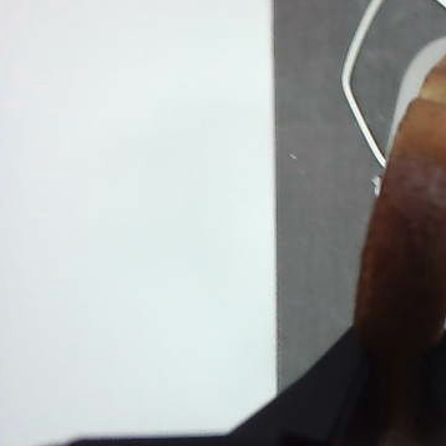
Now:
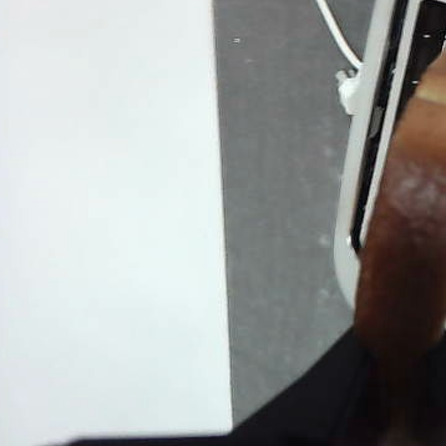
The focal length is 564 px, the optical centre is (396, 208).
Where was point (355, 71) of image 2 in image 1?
hidden
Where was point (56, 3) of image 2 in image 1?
[151, 131]
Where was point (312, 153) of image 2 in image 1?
[354, 248]
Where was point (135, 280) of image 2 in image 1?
[197, 367]
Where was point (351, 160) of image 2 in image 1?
hidden
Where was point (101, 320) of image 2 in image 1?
[165, 404]
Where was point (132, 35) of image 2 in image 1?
[208, 155]
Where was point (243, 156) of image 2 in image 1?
[295, 254]
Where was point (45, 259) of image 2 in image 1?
[123, 345]
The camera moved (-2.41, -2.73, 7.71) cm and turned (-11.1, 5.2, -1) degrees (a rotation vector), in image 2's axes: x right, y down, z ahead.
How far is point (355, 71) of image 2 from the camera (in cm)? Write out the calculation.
Match in image 1: hidden, so can't triangulate
Depth: about 55.2 cm
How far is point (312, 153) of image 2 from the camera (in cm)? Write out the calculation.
Match in image 1: (354, 248)
Lens distortion: small
Corrected for the turn = (354, 248) rotated by (11.1, -5.2, 1) degrees = (302, 137)
Shift in y = 137 - 153 = -16 px
Pixels from centre = 137 - 208 = -71 px
Depth = (focal length * move down - pixels from centre * move ahead) / shift = (564 * (-2.73) - (-71) * 7.71) / (-16) = (-1539.72 - (-547.41)) / (-16) = -992.31 / (-16) = 62.0 cm
